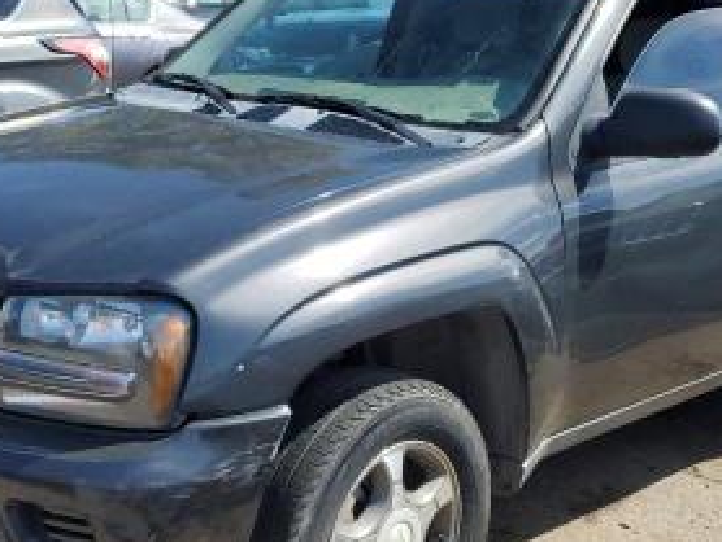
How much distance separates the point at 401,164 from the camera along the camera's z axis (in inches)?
131

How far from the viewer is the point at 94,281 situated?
9.19 ft

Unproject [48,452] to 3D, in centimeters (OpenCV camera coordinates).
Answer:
(-64, 37, 275)

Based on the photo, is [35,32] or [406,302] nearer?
[406,302]

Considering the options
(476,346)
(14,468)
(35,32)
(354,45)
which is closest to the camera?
(14,468)

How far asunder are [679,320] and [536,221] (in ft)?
2.52

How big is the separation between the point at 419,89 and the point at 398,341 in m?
0.81

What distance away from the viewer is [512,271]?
132 inches

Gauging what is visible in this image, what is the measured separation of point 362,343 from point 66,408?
755mm

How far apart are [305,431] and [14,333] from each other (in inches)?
25.9

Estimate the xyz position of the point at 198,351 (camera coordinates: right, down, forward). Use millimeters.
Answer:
(-334, 166, 2753)

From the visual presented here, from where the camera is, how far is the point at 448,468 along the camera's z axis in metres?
3.29

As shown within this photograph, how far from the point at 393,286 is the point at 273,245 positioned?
318 mm

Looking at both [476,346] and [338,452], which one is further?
[476,346]

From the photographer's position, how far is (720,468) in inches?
196

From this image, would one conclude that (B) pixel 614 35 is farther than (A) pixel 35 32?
No

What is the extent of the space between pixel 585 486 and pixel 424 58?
67.2 inches

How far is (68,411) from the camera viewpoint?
2789 millimetres

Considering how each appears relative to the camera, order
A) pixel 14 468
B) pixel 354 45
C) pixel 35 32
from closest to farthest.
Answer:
1. pixel 14 468
2. pixel 354 45
3. pixel 35 32

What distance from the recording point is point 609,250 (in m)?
3.68

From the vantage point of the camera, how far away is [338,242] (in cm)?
300

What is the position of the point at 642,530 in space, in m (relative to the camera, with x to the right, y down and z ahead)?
(0.92, 0.85, 4.38)

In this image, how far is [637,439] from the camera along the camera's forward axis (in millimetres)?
5233
